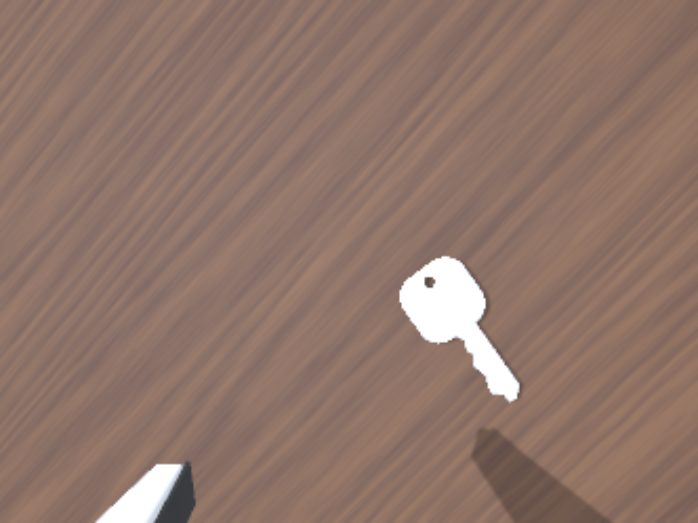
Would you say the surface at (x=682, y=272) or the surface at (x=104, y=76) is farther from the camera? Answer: surface at (x=104, y=76)
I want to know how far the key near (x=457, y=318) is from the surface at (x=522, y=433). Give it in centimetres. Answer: 4.3
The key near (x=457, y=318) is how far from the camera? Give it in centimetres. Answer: 22.3
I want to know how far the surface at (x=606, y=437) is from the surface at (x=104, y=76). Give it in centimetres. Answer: 21.4
